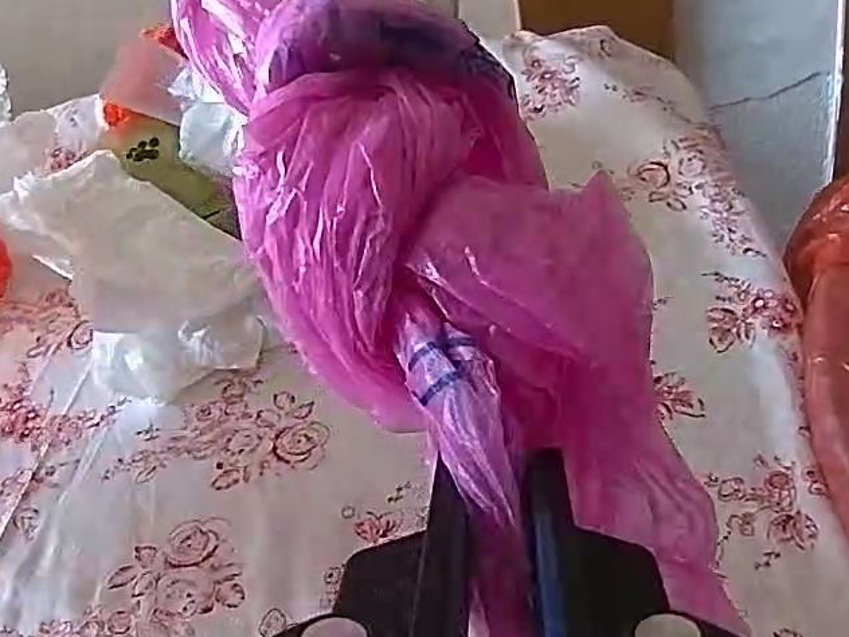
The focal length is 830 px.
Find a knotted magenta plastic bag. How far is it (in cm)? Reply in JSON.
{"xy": [370, 200], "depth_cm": 11.9}
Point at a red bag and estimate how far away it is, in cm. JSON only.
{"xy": [840, 254], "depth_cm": 25.2}
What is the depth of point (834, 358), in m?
0.220
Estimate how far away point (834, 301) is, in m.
0.237
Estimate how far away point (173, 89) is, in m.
0.310
